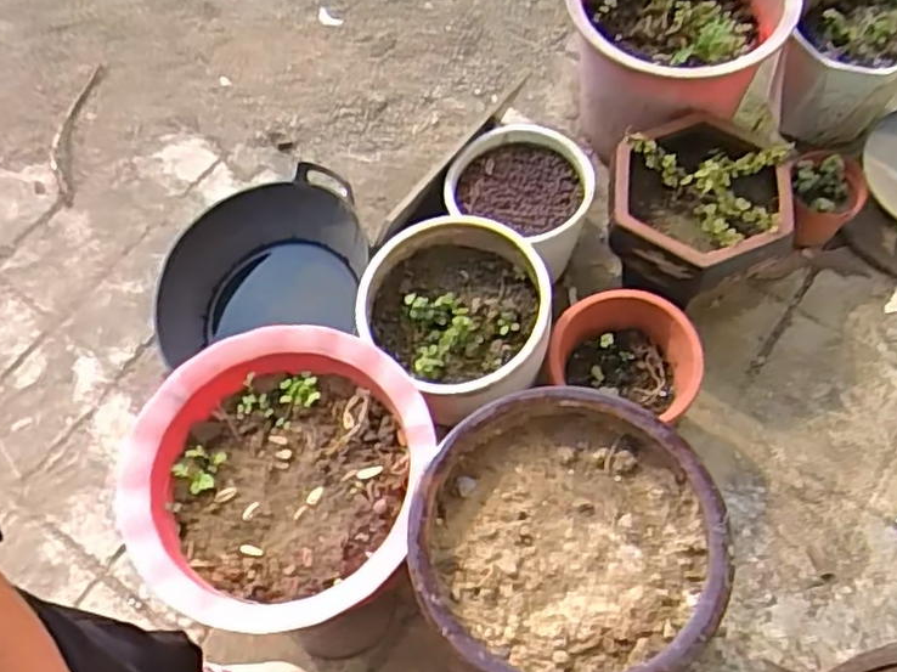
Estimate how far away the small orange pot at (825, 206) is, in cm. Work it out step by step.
Edge pixels: (820, 150), (820, 248)
Real span ~ 17.4 cm
Span in pixels = 248 - 150 = 98 px
Focal length ~ 780 px
Depth = focal length * real span / span in pixels = 780 * 17.4 / 98 = 138.5 cm
